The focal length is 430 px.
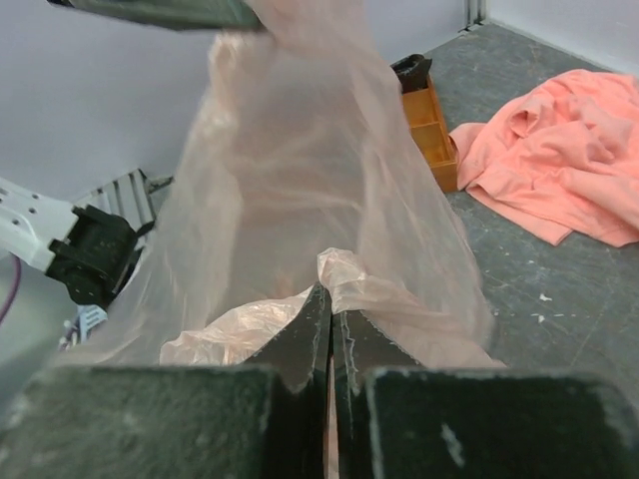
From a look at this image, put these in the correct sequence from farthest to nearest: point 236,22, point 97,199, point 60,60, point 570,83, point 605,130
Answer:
point 97,199 > point 60,60 > point 570,83 > point 605,130 > point 236,22

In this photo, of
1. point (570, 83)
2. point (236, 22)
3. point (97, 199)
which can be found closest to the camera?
point (236, 22)

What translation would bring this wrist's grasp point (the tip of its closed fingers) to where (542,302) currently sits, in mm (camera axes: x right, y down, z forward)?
(222, 47, 277)

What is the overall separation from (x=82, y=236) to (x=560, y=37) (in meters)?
0.77

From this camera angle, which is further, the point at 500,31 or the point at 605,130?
the point at 500,31

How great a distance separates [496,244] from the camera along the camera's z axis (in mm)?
484

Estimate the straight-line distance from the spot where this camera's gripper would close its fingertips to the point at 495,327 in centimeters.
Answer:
33.2

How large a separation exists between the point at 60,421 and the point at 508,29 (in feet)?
2.99

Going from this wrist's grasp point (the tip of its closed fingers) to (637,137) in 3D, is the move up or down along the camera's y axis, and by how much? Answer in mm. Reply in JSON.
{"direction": "up", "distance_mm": 140}

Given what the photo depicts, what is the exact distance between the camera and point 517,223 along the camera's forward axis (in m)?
0.49

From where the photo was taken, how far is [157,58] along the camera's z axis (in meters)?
0.68

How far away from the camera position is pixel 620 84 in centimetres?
54.1

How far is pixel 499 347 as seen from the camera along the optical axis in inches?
16.11

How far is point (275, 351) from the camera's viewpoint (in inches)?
3.37

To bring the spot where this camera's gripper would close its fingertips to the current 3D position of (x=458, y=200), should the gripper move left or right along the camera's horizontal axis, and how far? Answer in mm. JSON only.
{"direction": "right", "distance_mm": 172}

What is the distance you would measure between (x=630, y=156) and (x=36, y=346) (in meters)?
0.78

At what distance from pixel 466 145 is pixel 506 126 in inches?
2.32

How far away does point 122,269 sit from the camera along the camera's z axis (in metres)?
0.48

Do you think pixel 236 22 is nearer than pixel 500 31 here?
Yes

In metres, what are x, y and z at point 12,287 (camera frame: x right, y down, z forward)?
(-0.461, 0.073, 0.664)

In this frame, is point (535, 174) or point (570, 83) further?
point (570, 83)

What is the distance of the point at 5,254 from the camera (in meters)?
0.72

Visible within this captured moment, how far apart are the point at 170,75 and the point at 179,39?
58 mm

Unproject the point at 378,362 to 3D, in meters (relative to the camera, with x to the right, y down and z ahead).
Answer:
(0.011, 0.023, 0.079)

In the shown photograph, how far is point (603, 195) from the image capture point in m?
0.45

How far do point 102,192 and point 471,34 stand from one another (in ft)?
2.38

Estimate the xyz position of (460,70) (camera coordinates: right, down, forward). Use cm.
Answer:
(24.1, -28.8, 72.3)
